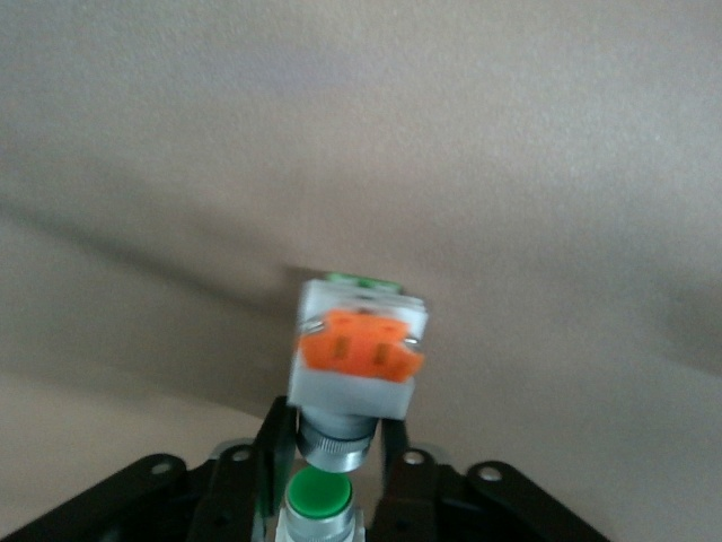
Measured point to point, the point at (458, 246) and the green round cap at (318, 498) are 105 mm apart.
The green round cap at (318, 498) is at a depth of 161 mm.
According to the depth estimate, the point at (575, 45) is 122 mm from the camera.
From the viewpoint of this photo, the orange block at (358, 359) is 126 mm away.
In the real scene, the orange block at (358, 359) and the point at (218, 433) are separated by 79 mm, point to point.
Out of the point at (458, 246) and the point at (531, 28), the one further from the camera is the point at (458, 246).
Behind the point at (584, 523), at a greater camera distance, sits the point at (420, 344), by 64 mm.
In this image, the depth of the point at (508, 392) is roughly 169 mm.
